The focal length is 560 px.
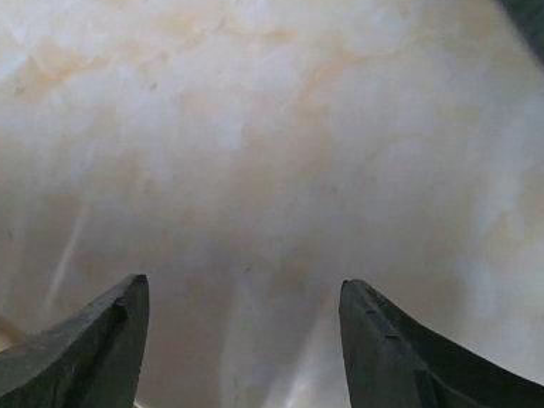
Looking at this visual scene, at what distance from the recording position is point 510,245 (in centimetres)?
21.5

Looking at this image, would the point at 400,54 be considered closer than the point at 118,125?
Yes

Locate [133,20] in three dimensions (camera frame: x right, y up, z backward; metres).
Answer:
(-0.073, 0.097, -0.292)

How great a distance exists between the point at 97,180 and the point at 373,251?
0.143 meters

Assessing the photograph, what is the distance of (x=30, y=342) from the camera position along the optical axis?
0.095 meters

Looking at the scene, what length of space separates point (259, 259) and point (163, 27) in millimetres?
132

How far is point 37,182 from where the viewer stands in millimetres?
290

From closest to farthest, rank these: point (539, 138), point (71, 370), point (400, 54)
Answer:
point (71, 370), point (539, 138), point (400, 54)

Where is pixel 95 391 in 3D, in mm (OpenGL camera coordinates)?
(-32, -34, -98)

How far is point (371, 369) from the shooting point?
0.366 ft

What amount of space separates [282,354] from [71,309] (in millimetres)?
110

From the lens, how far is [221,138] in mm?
262

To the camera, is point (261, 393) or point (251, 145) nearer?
point (261, 393)

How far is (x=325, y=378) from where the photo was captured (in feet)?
0.740

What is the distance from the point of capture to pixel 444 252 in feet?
0.727

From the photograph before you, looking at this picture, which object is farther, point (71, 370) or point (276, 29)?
point (276, 29)

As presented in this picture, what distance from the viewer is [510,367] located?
0.676ft

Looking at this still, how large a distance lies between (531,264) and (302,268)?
0.293ft

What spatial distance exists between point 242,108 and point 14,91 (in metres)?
0.140

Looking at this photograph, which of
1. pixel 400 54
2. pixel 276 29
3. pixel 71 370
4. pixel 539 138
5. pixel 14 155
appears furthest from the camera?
pixel 14 155

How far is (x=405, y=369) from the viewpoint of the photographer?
0.088 m

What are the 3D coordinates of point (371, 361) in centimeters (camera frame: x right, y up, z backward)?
(2.0, -3.2, -11.2)

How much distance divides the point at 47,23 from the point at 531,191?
0.868ft
